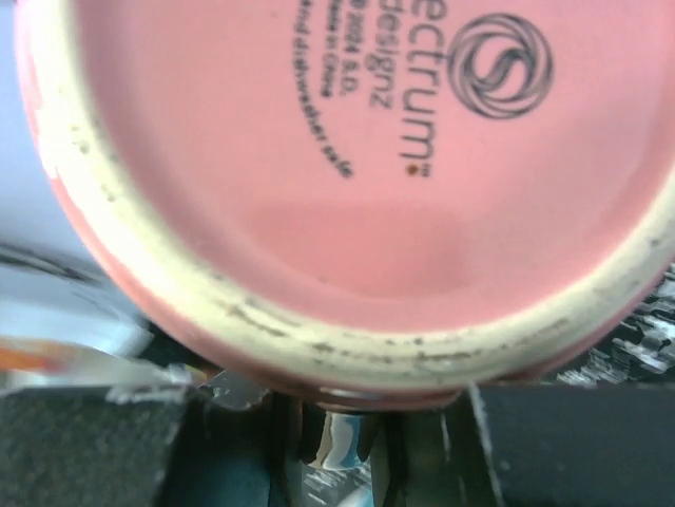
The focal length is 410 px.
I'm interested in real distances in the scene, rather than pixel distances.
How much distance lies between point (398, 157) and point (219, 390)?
0.051 meters

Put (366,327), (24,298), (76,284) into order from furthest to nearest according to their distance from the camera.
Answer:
(76,284) → (24,298) → (366,327)

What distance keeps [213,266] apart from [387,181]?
0.029 metres

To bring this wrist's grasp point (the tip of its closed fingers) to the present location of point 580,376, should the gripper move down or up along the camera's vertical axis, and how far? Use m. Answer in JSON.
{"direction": "down", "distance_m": 0.085}

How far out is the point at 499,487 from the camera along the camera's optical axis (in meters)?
0.031

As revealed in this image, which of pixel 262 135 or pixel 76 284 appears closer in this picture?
pixel 262 135

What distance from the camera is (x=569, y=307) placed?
6.1cm

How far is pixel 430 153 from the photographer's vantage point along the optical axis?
0.207ft

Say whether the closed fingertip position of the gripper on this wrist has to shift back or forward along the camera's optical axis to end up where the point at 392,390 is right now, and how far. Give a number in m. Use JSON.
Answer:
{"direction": "back", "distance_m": 0.090}

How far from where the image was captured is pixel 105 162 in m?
0.061

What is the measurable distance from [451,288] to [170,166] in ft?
0.150

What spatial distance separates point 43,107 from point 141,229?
2.4 centimetres

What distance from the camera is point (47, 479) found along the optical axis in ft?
0.098

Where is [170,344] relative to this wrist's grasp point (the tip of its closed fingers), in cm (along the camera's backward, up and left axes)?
(-34.2, -8.4, 20.3)

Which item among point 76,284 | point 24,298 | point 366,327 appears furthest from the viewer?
point 76,284

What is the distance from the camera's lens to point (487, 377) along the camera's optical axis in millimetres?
61

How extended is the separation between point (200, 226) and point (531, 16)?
62 mm

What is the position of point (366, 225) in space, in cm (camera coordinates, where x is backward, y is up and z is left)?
(-6.2, 0.5, -0.4)

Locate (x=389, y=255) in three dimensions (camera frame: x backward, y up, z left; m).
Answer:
(-0.061, 0.000, -0.007)

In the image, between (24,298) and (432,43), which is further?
(24,298)

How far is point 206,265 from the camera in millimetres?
60

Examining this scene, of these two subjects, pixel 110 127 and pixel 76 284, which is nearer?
pixel 110 127

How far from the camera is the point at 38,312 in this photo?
38.9cm

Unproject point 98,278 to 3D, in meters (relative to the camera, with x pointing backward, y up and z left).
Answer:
(-0.446, -0.022, 0.265)

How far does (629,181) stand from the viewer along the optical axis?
0.064m

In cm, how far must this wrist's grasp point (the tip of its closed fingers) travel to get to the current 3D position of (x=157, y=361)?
42.4

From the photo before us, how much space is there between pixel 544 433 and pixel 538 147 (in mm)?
47
